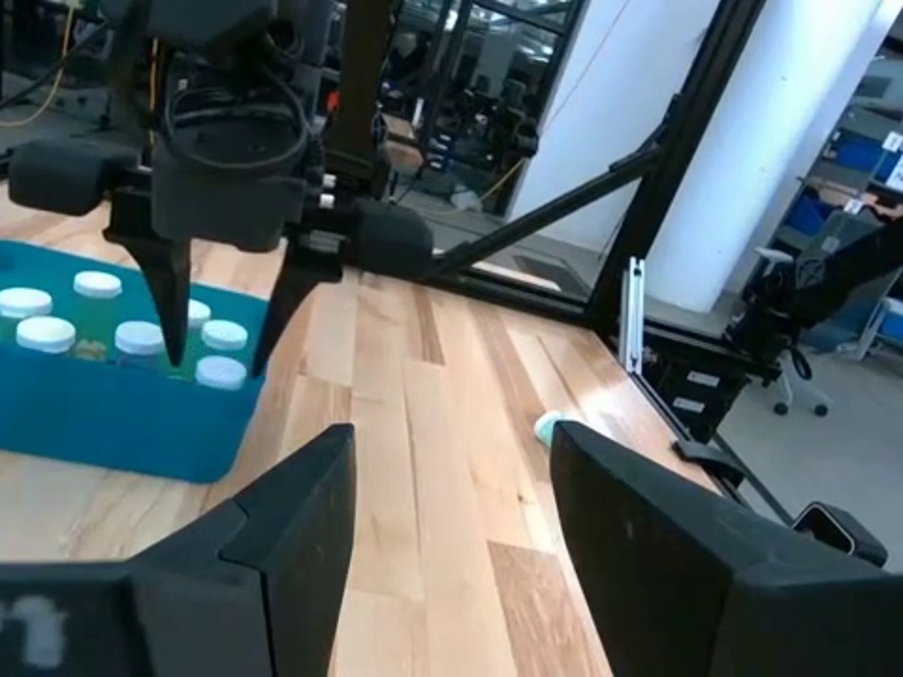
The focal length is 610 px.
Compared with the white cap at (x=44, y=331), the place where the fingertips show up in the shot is lower.
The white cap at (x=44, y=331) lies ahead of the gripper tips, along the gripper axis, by 7.9in.
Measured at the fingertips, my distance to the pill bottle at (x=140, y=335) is 11.0in.
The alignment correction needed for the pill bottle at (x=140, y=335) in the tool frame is 6.3in left and 2.2in down.
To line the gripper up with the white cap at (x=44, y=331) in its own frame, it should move 7.8in left and 1.8in down.
